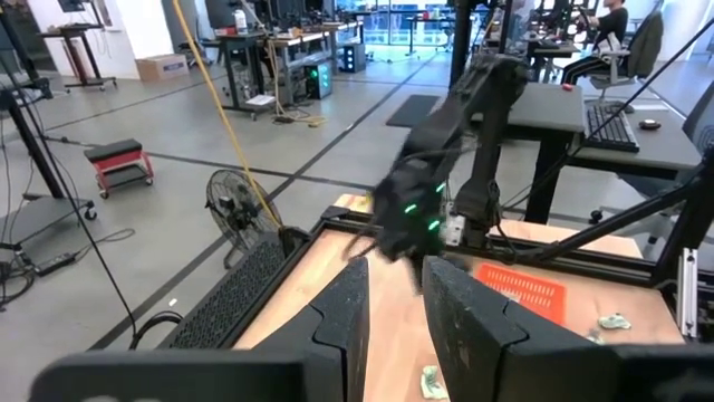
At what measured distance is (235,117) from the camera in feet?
15.762

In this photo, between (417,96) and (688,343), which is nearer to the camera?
(688,343)

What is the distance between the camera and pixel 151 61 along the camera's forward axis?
5746mm

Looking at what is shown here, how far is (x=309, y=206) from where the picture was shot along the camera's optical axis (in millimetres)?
2792

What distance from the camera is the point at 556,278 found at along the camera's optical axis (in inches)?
29.77

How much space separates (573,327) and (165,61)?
687.7 cm

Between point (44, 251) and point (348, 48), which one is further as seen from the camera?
point (348, 48)

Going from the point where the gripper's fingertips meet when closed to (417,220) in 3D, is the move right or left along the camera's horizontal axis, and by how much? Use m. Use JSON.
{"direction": "right", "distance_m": 0.073}

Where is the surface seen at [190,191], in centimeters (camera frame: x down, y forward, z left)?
(-11.0, 299.5, 141.4)

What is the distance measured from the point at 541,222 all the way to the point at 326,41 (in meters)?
5.387

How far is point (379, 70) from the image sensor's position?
6.373 m

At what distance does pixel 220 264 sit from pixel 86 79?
5317 mm

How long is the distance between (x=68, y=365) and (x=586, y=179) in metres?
3.539

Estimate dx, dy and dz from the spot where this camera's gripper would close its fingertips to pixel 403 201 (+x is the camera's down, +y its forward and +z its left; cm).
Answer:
(-2.3, 37.5, -4.8)

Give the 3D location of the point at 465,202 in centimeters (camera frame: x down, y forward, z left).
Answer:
(-0.4, 77.5, -22.7)

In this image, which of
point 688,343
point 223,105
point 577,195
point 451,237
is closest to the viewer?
point 688,343

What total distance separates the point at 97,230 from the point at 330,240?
2416 millimetres

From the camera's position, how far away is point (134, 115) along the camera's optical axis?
478.7cm

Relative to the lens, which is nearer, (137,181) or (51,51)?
(137,181)

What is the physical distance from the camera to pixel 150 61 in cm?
574.0

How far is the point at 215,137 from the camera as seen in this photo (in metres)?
3.989

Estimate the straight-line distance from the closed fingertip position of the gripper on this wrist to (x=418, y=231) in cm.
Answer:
43.3

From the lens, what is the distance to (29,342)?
1.709 m

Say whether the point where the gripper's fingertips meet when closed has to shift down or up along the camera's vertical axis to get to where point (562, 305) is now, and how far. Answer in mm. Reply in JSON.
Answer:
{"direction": "down", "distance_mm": 159}

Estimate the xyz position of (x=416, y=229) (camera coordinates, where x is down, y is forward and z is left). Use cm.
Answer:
(3.6, 52.9, -8.3)

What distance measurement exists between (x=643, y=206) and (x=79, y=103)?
660.2cm

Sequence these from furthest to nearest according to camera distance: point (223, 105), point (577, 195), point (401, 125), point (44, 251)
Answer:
point (223, 105) > point (401, 125) > point (577, 195) > point (44, 251)
